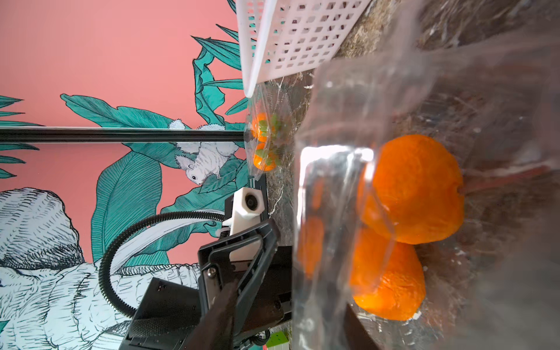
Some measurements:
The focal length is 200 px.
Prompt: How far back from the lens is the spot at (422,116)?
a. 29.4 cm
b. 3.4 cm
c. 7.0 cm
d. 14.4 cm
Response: d

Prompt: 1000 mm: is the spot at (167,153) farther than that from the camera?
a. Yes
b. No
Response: b

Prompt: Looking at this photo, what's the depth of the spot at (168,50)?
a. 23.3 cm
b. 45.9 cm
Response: b

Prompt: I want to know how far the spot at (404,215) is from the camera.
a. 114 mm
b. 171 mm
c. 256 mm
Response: a

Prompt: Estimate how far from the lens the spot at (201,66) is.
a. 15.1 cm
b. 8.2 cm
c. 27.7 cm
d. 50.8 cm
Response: d

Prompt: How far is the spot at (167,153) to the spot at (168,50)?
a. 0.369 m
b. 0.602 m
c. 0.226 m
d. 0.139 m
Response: a

